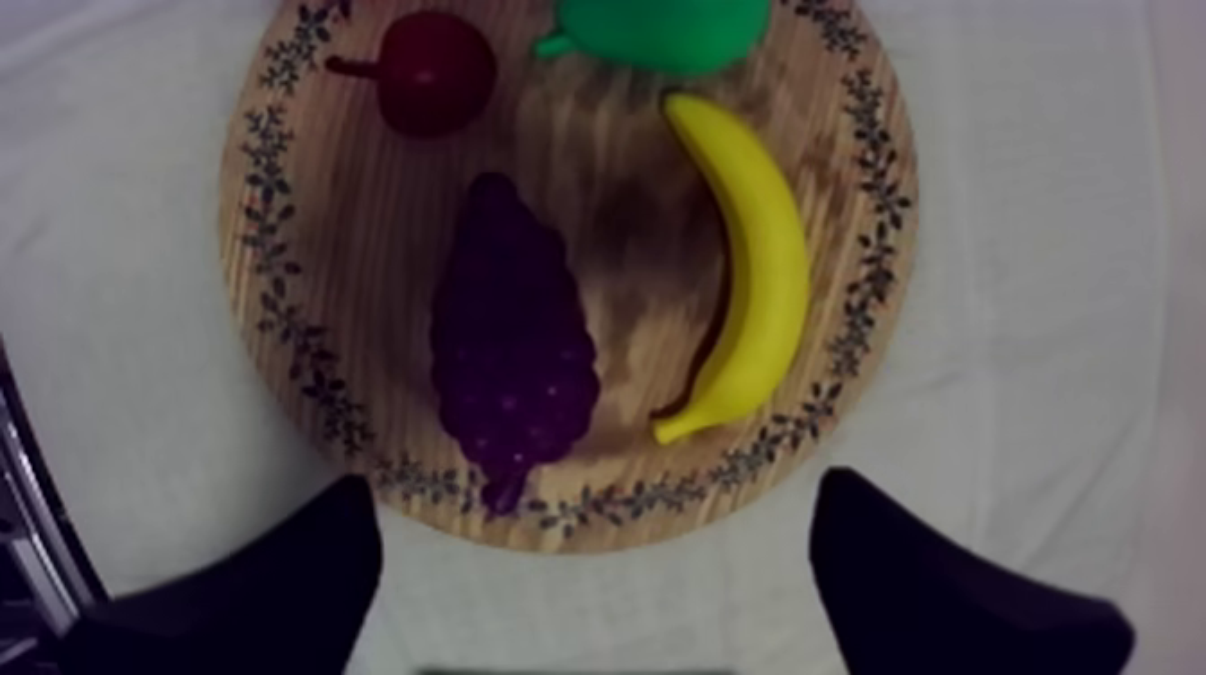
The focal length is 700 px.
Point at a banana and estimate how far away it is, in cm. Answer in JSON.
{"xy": [743, 374], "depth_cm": 27.7}
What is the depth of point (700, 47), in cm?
23.5
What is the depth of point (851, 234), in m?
0.300
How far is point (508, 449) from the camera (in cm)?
24.6
